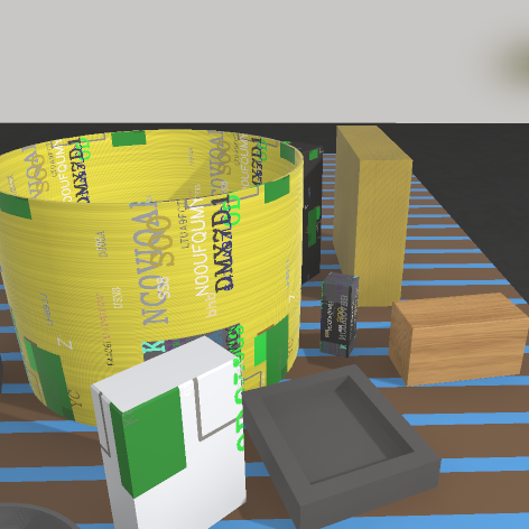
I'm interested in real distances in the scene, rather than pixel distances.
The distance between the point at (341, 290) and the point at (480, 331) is 83 mm.
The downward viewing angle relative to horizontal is 24°.
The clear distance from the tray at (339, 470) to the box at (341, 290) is 30 mm.
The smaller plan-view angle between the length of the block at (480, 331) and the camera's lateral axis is 7°.
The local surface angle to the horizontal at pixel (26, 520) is 90°.
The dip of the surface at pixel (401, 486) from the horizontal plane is 90°.
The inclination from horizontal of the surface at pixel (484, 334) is 90°.
